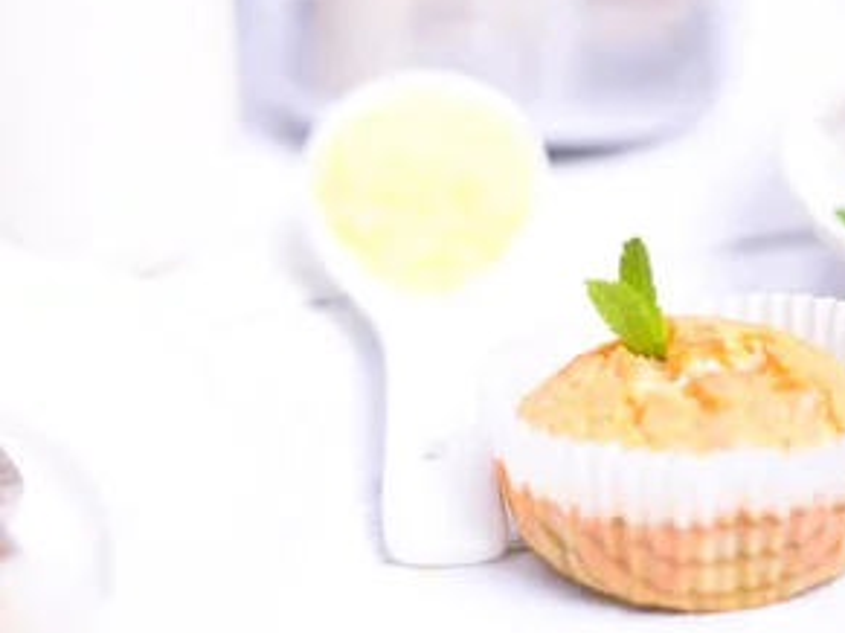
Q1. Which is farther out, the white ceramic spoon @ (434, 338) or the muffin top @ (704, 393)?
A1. The white ceramic spoon.

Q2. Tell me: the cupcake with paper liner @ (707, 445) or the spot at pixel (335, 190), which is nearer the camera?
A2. The cupcake with paper liner @ (707, 445).

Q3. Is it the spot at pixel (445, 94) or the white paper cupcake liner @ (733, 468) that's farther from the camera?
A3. The spot at pixel (445, 94).

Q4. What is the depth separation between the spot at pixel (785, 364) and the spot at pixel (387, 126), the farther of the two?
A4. About 13.2 cm.

